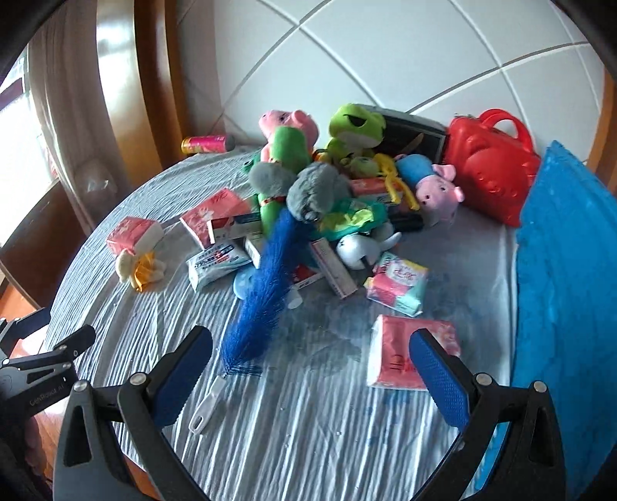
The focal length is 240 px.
If I'm looking through this camera, how far away is the small cream-and-yellow plush located at (141, 266) in m? Roughly is fine. -> 0.35
Which is closer to the camera if you compare point (214, 165) and point (375, 396)? -> point (375, 396)
How far is the red tissue pack located at (401, 347) from where the picture was taken in m? Roughly is fine. -> 0.25
What's the distance from my viewpoint to point (461, 206) in m? Roughly is fine. -> 0.53
